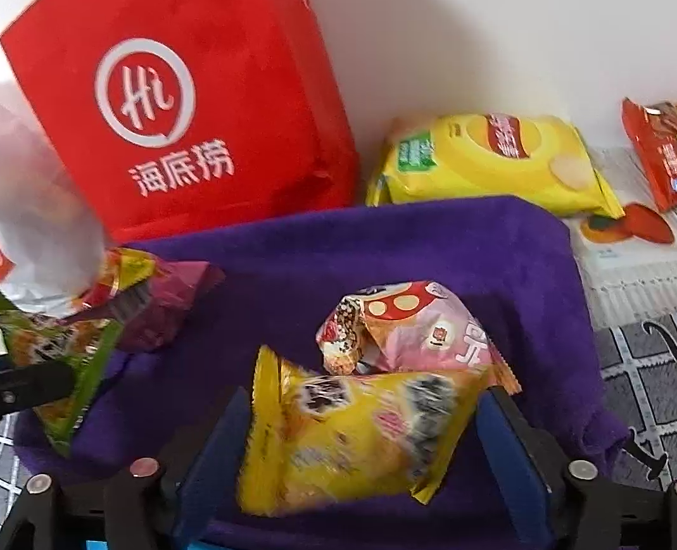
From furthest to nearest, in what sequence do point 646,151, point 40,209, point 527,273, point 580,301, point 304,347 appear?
1. point 40,209
2. point 646,151
3. point 304,347
4. point 527,273
5. point 580,301

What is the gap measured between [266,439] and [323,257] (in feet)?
0.58

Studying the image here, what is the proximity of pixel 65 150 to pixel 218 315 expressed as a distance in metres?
0.20

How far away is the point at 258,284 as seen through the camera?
276mm

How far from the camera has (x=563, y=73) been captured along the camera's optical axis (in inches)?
10.84

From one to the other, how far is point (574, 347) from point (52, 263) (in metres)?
0.43

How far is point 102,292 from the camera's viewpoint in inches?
8.46

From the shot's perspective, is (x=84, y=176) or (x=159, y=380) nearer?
(x=159, y=380)

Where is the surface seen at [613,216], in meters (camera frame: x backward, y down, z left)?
(-0.230, -0.045, -0.198)

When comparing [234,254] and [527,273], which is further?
[234,254]

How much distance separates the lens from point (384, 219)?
25.4 cm

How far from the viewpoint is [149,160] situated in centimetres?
26.4

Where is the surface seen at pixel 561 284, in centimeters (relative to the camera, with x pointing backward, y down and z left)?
(-17.9, 0.4, -11.5)

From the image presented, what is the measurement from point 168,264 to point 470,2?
30.9 centimetres

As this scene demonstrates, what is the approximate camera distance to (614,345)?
0.542 feet

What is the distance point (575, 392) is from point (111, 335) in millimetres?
211

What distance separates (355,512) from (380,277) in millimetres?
144

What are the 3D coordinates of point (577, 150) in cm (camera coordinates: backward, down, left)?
(-25.4, -10.0, -18.5)

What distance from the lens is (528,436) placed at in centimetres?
7.8

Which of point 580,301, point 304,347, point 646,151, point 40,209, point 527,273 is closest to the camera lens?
point 580,301

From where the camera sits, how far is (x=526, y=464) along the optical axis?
0.232ft

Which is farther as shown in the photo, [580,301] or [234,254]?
[234,254]

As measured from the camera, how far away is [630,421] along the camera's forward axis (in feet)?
0.45
